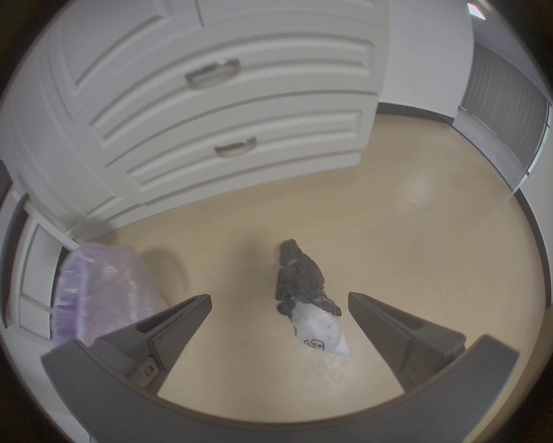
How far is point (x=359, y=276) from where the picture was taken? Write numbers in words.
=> Thirty centimetres.
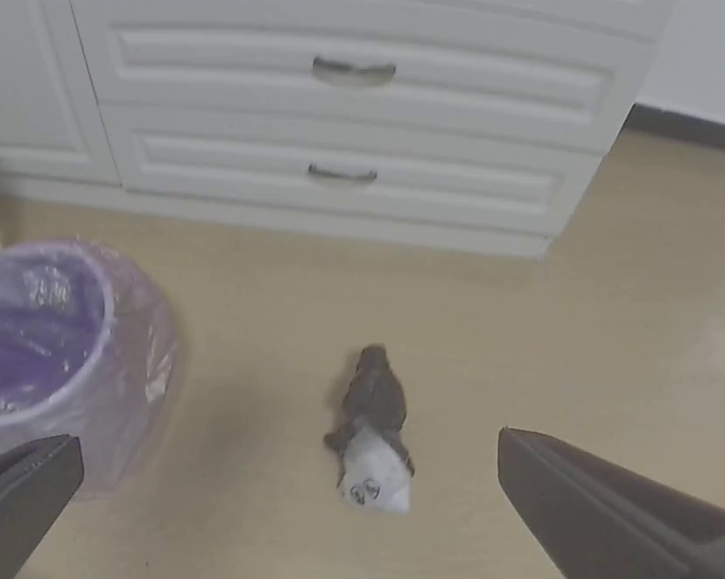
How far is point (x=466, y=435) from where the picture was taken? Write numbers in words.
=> Sixty-six centimetres.
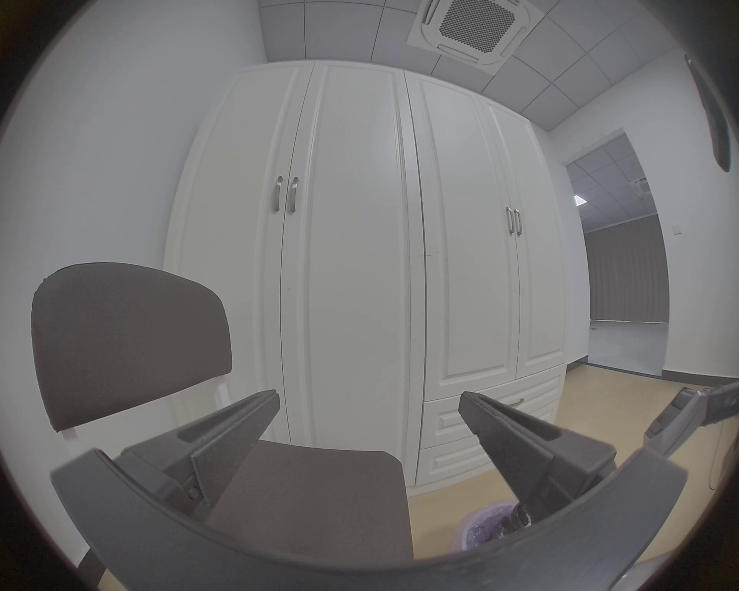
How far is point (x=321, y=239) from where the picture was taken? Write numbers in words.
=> Fifty-one centimetres.
